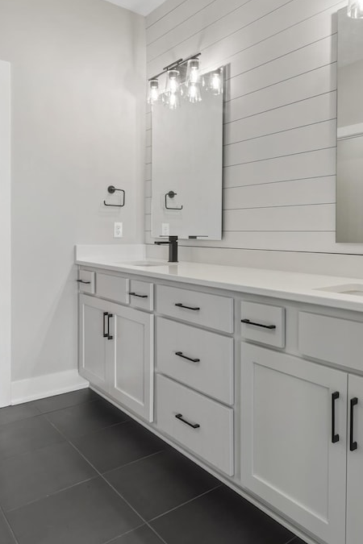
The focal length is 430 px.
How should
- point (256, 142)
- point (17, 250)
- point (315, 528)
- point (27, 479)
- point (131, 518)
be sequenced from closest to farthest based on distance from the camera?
point (315, 528), point (131, 518), point (27, 479), point (256, 142), point (17, 250)

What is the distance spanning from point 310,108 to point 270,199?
47 centimetres

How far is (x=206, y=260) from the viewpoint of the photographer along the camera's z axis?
105 inches

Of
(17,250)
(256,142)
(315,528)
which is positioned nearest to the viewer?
(315,528)

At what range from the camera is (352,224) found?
5.88 feet

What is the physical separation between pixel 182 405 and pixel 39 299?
1.41 meters

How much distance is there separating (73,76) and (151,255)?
1.30 metres

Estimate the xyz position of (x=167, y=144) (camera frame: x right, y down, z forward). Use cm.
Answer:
(-9, -87, 297)

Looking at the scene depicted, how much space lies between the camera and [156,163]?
10.1 ft

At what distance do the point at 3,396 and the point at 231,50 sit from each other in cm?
247

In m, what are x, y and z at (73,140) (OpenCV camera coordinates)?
(-0.72, -0.88, 2.95)

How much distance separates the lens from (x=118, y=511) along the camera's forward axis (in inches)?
65.3

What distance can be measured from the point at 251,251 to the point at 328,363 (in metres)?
1.15

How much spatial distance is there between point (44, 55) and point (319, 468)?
2822mm

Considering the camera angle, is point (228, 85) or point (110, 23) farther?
point (110, 23)

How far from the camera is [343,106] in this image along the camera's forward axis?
1805 mm

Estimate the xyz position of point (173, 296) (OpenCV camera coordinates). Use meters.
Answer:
(-0.03, 0.11, 1.93)

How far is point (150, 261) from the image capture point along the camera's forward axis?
3.03 metres

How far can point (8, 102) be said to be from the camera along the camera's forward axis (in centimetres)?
269

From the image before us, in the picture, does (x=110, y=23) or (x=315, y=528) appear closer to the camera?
(x=315, y=528)

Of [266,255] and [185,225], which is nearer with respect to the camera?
[266,255]

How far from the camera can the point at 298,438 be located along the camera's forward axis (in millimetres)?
1358

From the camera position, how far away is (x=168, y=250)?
3.01 m
